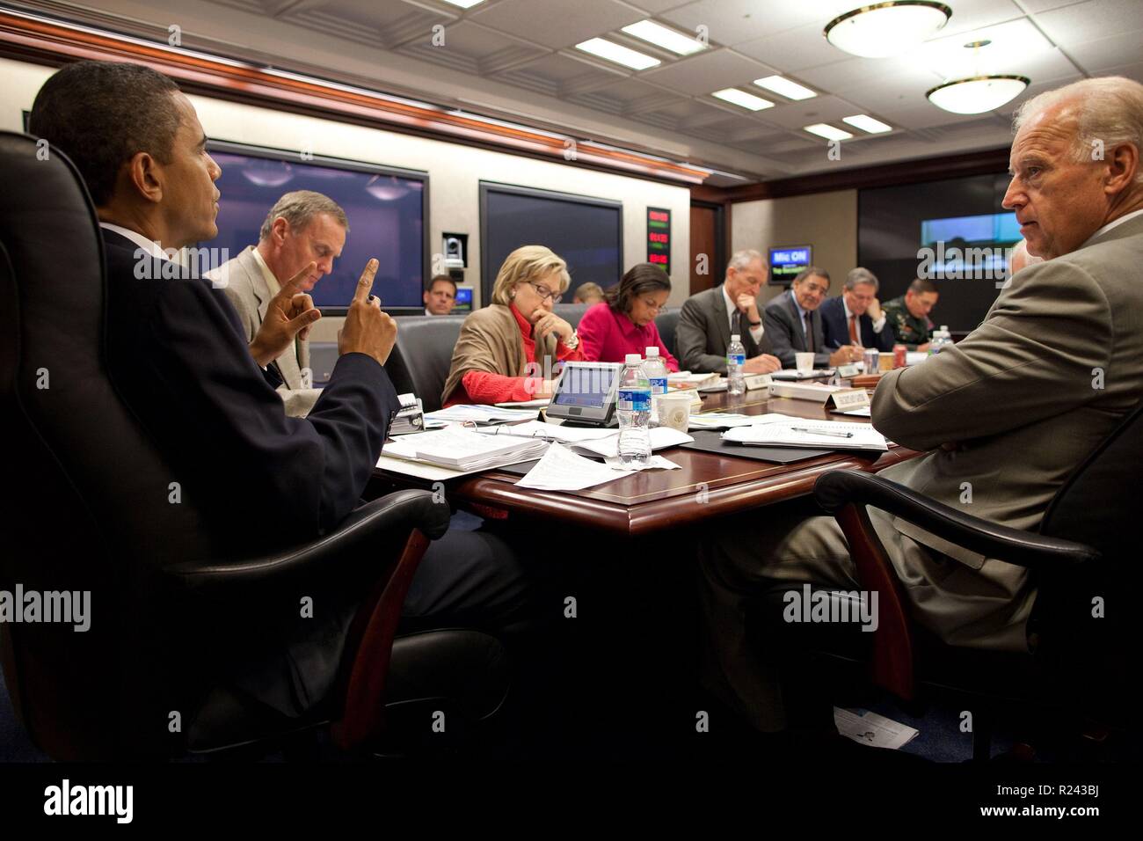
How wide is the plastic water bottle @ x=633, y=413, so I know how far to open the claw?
0.06 m
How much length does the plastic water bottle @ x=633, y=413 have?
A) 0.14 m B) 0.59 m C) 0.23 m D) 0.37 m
C)
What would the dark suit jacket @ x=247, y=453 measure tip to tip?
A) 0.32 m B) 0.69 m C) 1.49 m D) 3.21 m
B)
